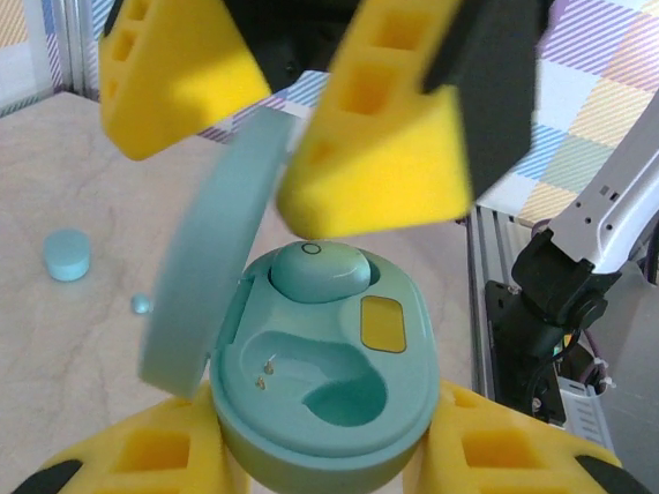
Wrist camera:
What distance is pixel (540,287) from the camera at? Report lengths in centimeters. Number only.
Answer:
45.0
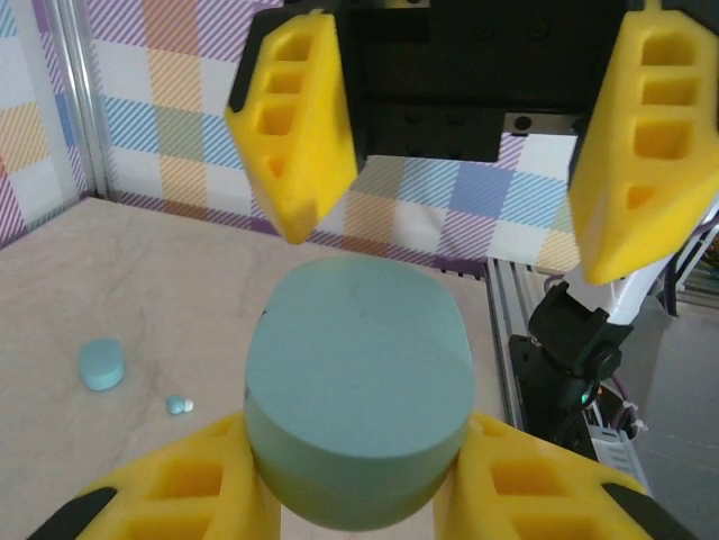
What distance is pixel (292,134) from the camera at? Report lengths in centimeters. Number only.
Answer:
11.2
